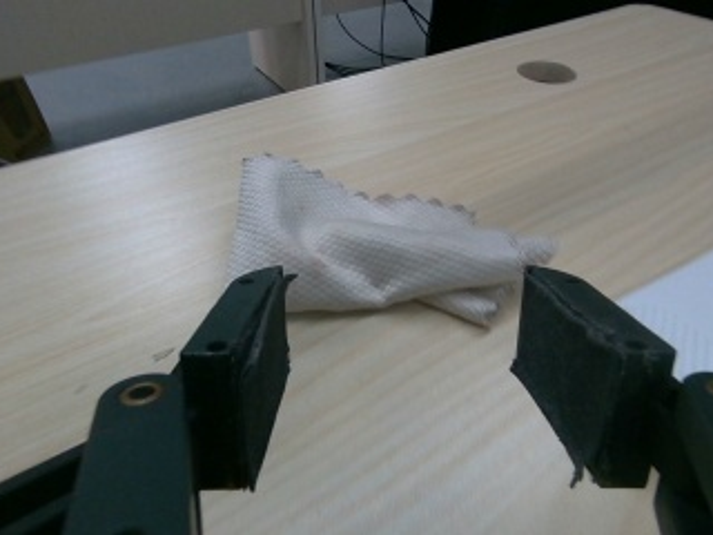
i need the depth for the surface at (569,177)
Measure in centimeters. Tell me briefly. Looks like 29.6 cm.
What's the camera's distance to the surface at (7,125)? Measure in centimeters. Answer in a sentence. It's roughly 149.1 cm from the lens.
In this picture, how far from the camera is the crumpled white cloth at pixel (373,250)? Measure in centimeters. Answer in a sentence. It's about 21.7 cm away.
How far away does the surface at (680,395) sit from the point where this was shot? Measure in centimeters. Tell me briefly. Roughly 6.5 cm from the viewpoint.
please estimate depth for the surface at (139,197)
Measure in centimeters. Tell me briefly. Estimated at 29.1 cm.
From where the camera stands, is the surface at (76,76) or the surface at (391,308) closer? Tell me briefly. Looks like the surface at (391,308).
